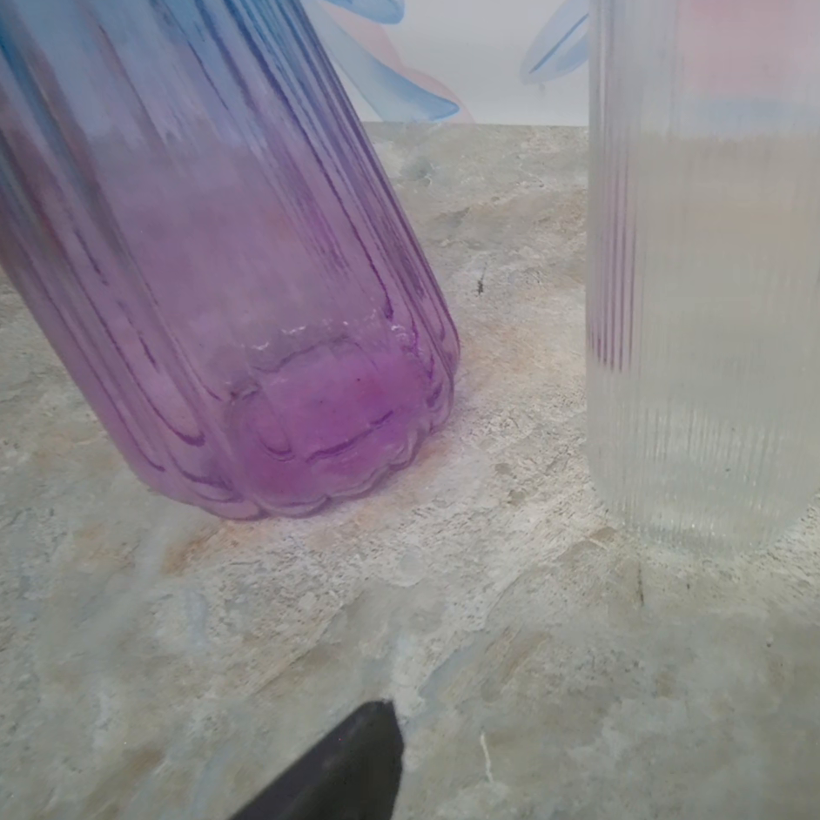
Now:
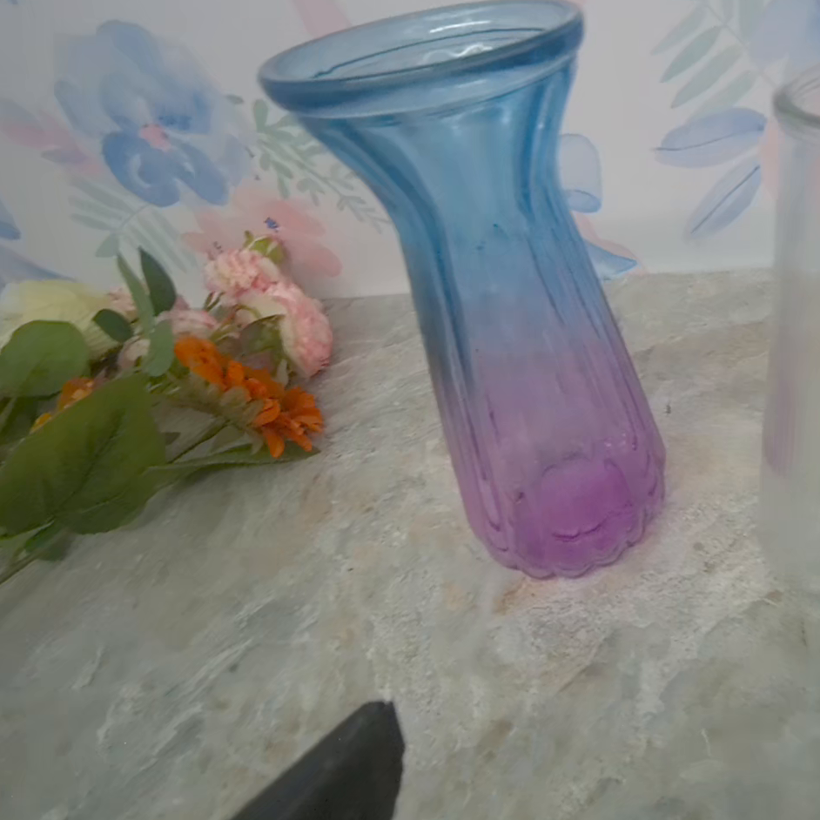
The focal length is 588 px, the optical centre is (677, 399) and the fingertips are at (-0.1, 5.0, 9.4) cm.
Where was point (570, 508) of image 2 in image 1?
[302, 413]
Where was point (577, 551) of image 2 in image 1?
[311, 476]
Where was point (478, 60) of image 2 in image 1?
out of view
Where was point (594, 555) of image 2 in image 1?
[336, 483]
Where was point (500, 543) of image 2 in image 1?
[186, 465]
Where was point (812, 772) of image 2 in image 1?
[639, 787]
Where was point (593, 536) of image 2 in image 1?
[341, 455]
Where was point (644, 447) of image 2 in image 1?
[423, 328]
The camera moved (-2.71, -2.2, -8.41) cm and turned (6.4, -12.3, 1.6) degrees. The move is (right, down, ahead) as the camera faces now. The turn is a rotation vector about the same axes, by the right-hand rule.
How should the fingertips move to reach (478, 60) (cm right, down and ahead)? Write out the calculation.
Match in image 1: out of view, so can't triangulate
Estimated depth ≈ 15.6 cm
Right of the camera ≈ -5.3 cm
Down from the camera ≈ -8.5 cm
Offset = (right, down, depth) - fingertips = (-5.3, -8.5, 15.6) - (-0.1, 5.0, 9.4) = (-5.2, -13.5, 6.2) cm
Between the fingers? no
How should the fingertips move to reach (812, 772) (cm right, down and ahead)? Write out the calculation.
Match in image 1: (639, 787)
Lens distortion: small
With the camera's turn undone = (639, 787) rotated by (-6.4, 12.3, -1.6) degrees = (781, 894)
Shift in y = 894 - 772 = 122 px
Pixels from centre = 894 - 399 = 495 px
Depth = (focal length × move down - pixels from centre × move ahead) / shift = (588 × (-2.2) - 495 × (-8.41)) / 122 = (-1293.6 - (-4162.95)) / 122 = 2869.35 / 122 = 23.5 cm
Right of the camera ≈ 5.5 cm
Down from the camera ≈ 14.0 cm
Offset = (right, down, depth) - fingertips = (5.5, 14.0, 23.5) - (-0.1, 5.0, 9.4) = (5.6, 9.0, 14.1) cm
Between the fingers? no
